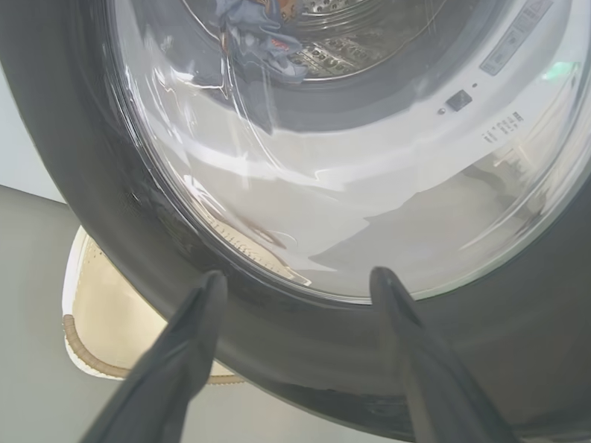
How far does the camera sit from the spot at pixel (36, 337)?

Roughly 17.7 inches from the viewpoint.

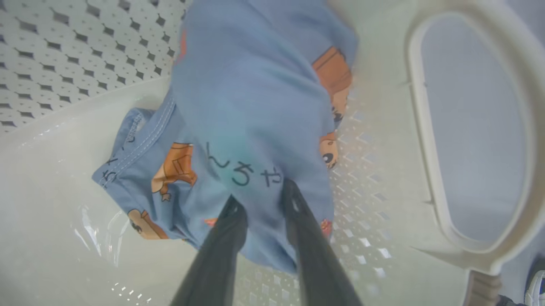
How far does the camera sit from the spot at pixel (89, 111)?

Roughly 6.3 inches from the viewpoint.

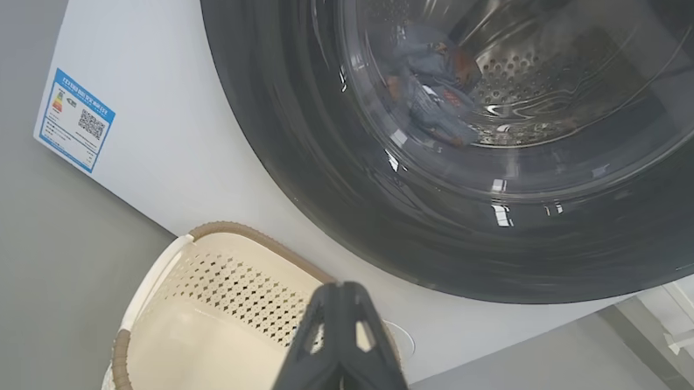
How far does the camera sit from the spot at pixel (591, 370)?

Roughly 45.0 inches from the viewpoint.

